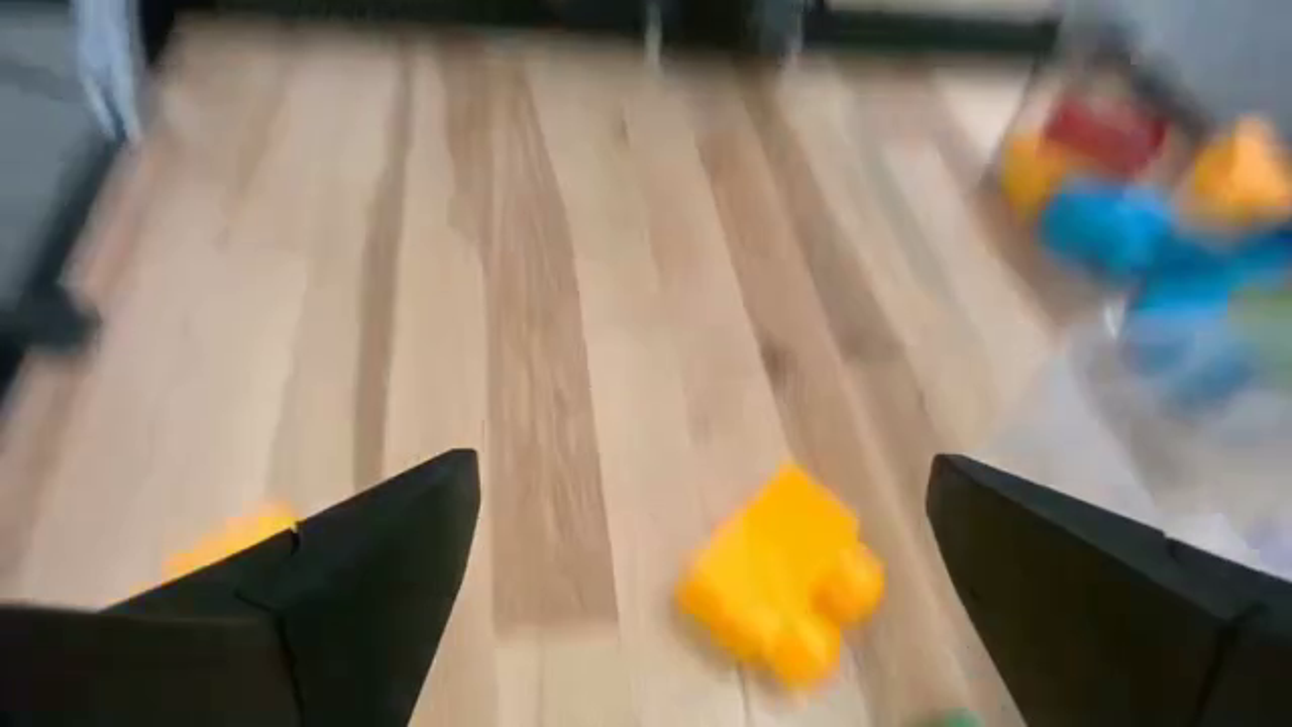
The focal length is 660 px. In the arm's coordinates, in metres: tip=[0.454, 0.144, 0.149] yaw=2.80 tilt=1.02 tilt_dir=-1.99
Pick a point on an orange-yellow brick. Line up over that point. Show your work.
Orange-yellow brick: at (782, 582)
Going straight down, the gripper lands at: (621, 688)
Offset right in the picture ≈ 0.054 m
Offset up in the picture ≈ 0.030 m
Picture right, in the arm's axes = (cos(yaw), sin(yaw)) = (cos(2.80), sin(2.80)) = (-0.942, 0.335)
Picture up, in the arm's axes = (-sin(yaw), cos(yaw)) = (-0.335, -0.942)
Move = offset right · picture right + offset up · picture up = 0.054 · (-0.942, 0.335) + 0.030 · (-0.335, -0.942) = (-0.061, -0.010) m
New position = tip + move = (0.454, 0.144) + (-0.061, -0.010) = (0.393, 0.134) m
Distance to move = √((-0.061)² + (-0.010)²) = 0.062 m
Already lined up (within 0.02 m)? 0.062 ≥ 0.02, so no
